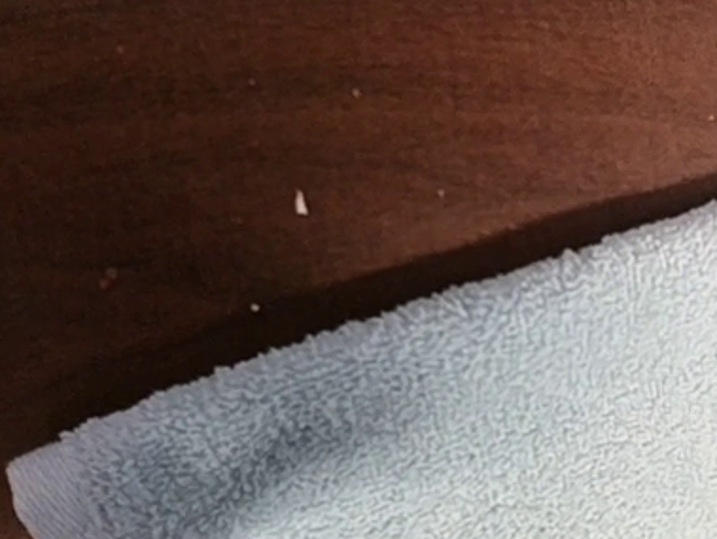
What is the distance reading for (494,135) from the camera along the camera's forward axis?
0.129 metres

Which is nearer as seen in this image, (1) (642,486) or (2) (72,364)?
(2) (72,364)

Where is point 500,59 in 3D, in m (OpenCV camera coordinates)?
(0.030, -0.044, 0.127)

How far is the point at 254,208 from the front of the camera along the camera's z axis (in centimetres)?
11.9

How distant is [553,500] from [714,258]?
7.2 cm

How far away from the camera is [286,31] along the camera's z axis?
0.378 feet

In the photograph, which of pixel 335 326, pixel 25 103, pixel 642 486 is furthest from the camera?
pixel 642 486

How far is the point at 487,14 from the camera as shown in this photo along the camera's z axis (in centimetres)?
12.5

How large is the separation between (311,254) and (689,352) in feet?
0.323

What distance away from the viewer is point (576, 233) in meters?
0.137

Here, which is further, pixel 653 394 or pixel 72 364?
pixel 653 394

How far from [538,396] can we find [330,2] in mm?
93

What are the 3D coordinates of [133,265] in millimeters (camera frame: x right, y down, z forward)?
(-42, -1, 114)

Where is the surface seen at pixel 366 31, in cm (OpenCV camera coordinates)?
(0.1, -4.7, 11.9)

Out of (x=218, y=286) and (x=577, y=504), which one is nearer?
(x=218, y=286)

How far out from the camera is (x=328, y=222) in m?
0.123

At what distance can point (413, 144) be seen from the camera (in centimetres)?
12.4

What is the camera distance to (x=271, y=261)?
0.121 meters

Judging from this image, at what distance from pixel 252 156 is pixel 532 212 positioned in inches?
2.37

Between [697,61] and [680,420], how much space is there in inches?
3.67

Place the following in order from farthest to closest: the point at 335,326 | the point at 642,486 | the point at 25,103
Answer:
the point at 642,486 → the point at 335,326 → the point at 25,103

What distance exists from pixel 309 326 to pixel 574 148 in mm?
69

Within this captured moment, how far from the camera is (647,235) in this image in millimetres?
138
